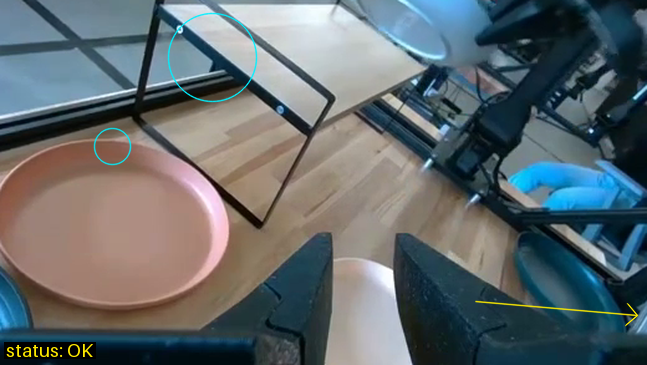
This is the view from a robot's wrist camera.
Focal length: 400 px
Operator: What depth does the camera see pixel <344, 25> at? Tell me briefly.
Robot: The z-distance from the camera to pixel <344, 25> is 63.4 cm.
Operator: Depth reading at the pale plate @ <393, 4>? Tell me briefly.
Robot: The distance from the camera to the pale plate @ <393, 4> is 39.4 cm.
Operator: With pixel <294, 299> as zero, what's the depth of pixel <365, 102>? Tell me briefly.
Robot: Pixel <365, 102> sits deeper in the scene than pixel <294, 299>, by 39.3 cm.
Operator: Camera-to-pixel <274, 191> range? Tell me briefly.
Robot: Pixel <274, 191> appears at a camera distance of 50.4 cm.
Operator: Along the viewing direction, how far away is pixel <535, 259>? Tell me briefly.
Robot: The distance between the lens and pixel <535, 259> is 67.6 cm.
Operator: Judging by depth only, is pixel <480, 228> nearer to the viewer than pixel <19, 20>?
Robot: Yes
